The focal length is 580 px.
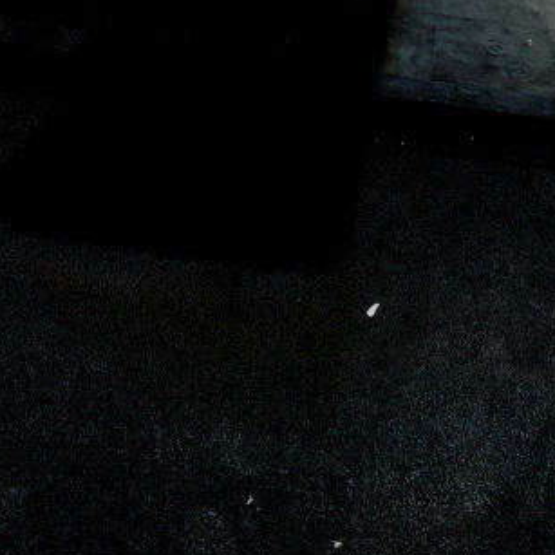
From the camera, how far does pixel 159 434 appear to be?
12.3 ft

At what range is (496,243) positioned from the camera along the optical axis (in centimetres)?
434

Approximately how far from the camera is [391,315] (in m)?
4.06

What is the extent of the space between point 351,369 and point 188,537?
123 centimetres

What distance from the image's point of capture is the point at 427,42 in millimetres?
5483

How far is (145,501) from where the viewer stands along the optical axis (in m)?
3.56

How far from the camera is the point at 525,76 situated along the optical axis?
201 inches

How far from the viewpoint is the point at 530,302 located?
13.2 ft

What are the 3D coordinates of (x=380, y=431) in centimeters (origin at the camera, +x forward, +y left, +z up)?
(364, -64, -88)

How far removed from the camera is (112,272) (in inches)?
174

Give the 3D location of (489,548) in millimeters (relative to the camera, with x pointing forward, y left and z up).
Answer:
(3252, -1144, -1398)

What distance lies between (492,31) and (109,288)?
14.7ft

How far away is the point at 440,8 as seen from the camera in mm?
5868

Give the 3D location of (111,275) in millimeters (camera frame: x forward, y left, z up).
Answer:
(4391, 1111, 67)
